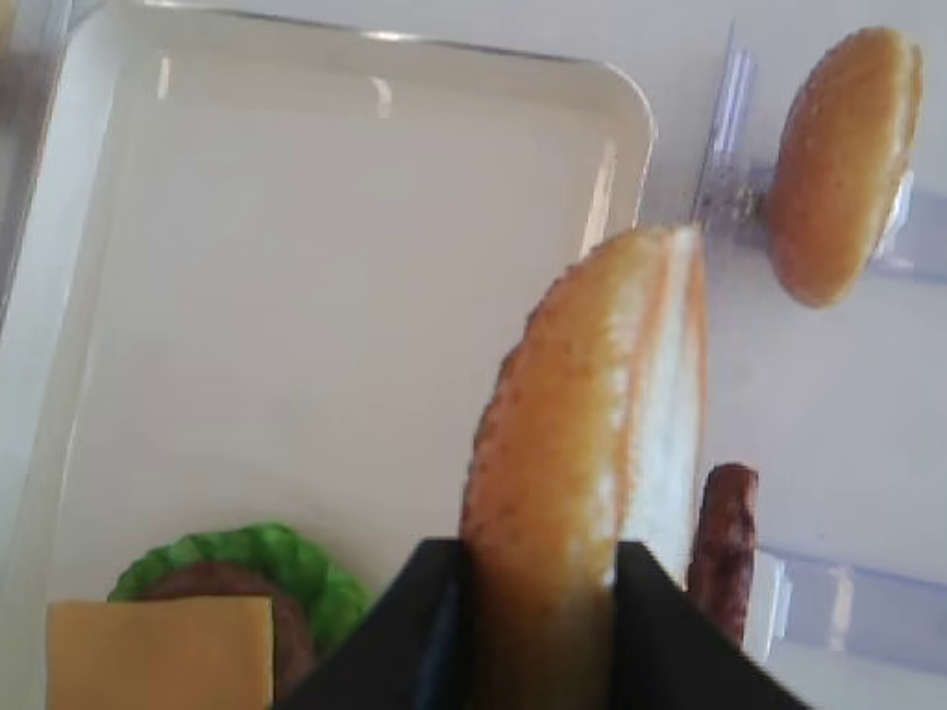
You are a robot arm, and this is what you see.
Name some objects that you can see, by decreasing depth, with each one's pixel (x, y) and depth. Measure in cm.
- green lettuce: [333, 601]; 35.5 cm
- brown burger patty: [295, 655]; 33.2 cm
- brown burger patty: [720, 570]; 26.4 cm

